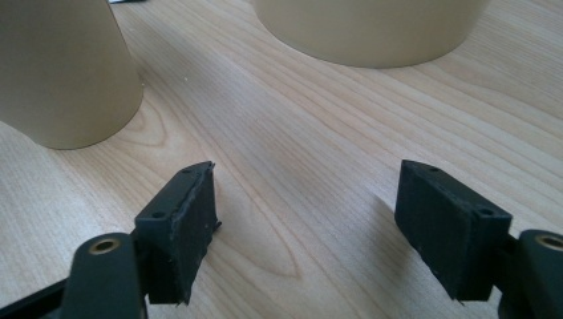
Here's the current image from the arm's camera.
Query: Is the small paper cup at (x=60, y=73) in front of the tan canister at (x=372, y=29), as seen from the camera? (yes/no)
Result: Yes
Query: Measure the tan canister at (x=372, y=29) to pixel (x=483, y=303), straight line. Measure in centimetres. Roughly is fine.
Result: 11 cm
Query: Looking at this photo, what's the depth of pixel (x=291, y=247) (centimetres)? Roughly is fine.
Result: 10 cm
